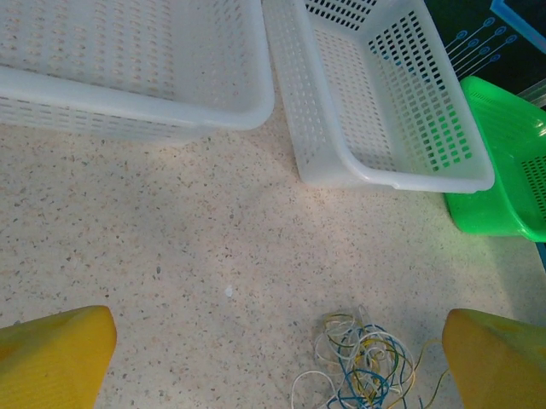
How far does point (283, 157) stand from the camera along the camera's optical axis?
380 mm

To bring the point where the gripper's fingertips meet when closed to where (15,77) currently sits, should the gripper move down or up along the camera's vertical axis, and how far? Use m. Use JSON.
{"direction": "up", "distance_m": 0.097}

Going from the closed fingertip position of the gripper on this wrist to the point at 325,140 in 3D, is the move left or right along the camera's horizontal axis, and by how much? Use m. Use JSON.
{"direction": "right", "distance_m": 0.046}

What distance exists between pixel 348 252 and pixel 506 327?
0.305 m

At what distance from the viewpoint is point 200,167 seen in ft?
1.053

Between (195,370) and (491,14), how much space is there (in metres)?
0.693

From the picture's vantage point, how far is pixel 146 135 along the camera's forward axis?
10.60 inches

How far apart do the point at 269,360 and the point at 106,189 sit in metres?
0.200

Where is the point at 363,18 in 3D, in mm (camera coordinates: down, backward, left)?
(-290, -513, -142)

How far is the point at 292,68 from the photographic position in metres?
0.360

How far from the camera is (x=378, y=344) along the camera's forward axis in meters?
0.355

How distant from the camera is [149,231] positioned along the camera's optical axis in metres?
0.275

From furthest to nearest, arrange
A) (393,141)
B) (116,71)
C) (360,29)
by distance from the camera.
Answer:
(360,29), (393,141), (116,71)

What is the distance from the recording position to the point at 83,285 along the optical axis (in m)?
0.237

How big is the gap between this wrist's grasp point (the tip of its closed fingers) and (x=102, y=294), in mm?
197

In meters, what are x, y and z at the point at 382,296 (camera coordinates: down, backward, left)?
(0.108, -0.383, -0.127)

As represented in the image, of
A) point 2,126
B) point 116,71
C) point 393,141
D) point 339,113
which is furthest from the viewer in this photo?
point 393,141

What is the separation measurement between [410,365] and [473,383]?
326 millimetres

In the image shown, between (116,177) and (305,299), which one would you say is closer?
(116,177)

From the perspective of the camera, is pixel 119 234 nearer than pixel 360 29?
Yes

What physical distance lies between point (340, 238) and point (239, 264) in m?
0.134

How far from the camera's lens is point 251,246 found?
0.319m

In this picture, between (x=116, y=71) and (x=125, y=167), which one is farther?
(x=116, y=71)

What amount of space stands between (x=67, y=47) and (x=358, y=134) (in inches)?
13.70

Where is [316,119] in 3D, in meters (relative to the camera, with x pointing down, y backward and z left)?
(-0.080, -0.316, -0.041)

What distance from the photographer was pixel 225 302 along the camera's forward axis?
287 millimetres

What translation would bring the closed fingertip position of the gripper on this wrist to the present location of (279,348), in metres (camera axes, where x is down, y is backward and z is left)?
(0.095, -0.204, -0.005)
